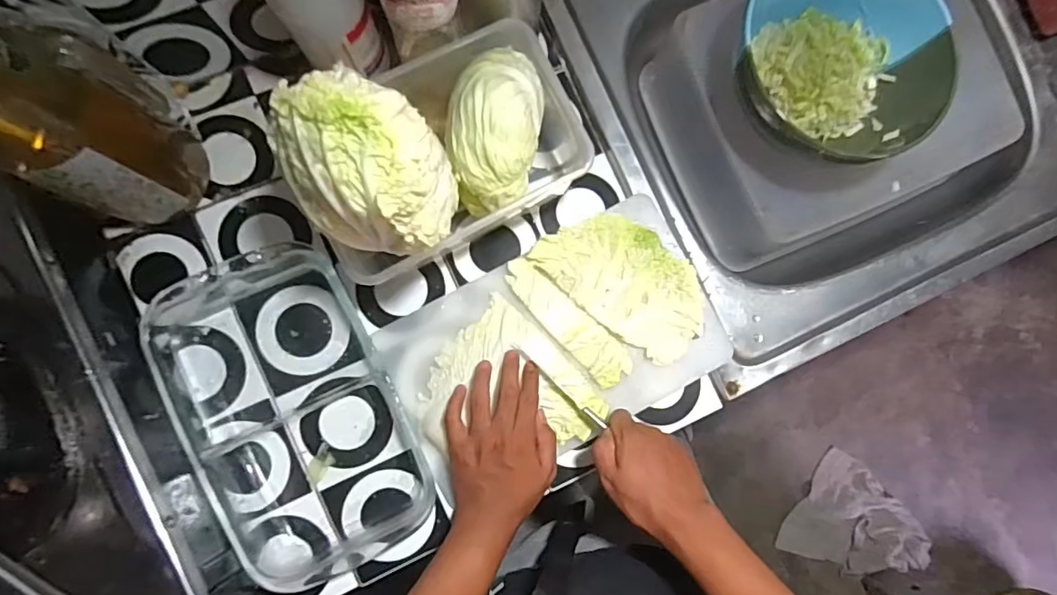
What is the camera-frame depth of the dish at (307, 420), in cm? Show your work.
Edges: (213, 266), (357, 567)
Real span across the view ~ 30.8 cm
Apparent span = sqrt((357 - 213)**2 + (567 - 266)**2) = 334 px
Focal length ~ 560 px
Depth = focal length * real span / apparent span = 560 * 30.8 / 334 = 51.6 cm
